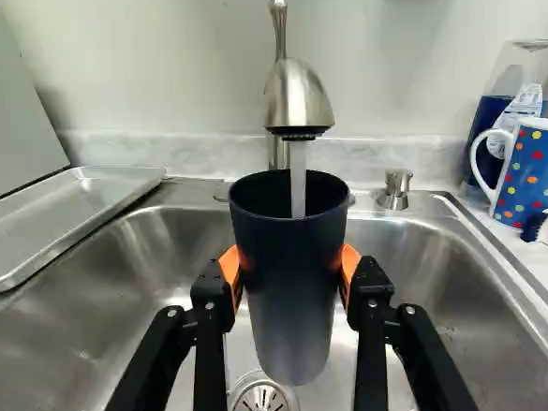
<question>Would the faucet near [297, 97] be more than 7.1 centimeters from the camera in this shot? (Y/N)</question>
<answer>Y</answer>
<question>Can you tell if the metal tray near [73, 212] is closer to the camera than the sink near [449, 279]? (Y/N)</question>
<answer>N</answer>
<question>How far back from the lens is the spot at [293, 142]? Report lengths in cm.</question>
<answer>15.3 centimeters</answer>
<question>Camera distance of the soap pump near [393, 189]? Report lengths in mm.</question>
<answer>360 millimeters</answer>
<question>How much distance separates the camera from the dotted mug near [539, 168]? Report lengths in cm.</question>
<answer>25.6 centimeters</answer>
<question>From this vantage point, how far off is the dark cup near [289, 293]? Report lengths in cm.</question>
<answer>13.2 centimeters</answer>
